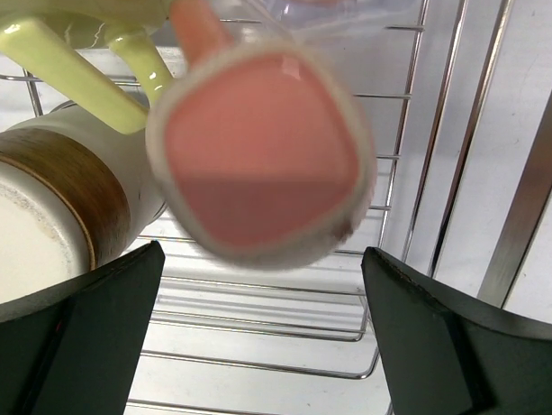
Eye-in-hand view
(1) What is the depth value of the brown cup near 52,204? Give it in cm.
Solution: 11 cm.
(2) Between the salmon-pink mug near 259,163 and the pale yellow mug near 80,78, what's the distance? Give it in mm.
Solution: 59 mm.
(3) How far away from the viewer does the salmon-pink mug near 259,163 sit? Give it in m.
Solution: 0.10 m.
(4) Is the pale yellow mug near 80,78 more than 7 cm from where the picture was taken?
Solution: Yep.
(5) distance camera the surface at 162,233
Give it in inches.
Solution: 10 in.
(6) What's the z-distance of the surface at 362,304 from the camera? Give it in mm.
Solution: 255 mm.
